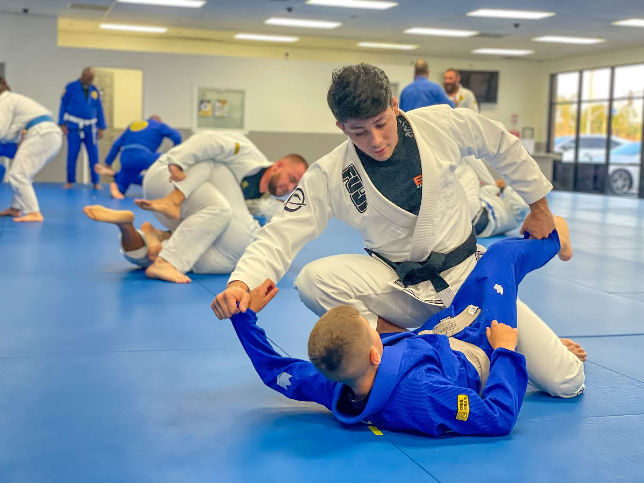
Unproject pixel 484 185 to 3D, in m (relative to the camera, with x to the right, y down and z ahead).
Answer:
(1.76, -0.60, 7.29)

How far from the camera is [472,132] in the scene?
103 inches

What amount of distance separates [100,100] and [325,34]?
20.6ft

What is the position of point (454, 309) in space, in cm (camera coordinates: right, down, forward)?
(48, 25, 246)

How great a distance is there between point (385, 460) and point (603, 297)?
285cm

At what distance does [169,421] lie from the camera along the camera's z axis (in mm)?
2104

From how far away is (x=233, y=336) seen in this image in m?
3.15

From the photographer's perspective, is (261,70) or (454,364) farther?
(261,70)

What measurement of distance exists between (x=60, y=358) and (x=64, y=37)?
16.1 meters

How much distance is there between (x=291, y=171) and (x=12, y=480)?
118 inches

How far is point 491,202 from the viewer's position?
6.85 m

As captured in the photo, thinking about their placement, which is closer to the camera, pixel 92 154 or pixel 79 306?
pixel 79 306

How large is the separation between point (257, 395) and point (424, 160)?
1.04 meters

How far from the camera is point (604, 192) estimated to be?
18.2m

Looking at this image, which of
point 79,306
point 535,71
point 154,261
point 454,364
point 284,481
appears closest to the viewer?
point 284,481

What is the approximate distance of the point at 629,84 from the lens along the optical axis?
17.5 m

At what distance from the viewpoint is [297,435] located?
202 cm

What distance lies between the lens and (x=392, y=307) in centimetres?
262

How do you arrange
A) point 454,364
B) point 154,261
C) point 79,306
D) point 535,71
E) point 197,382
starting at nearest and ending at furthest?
point 454,364
point 197,382
point 79,306
point 154,261
point 535,71

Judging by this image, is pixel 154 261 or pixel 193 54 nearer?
pixel 154 261

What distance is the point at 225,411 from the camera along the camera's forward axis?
7.26 ft

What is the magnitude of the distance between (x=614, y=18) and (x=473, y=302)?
13.2m

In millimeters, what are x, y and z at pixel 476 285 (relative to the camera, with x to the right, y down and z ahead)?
(550, 158, 2402)
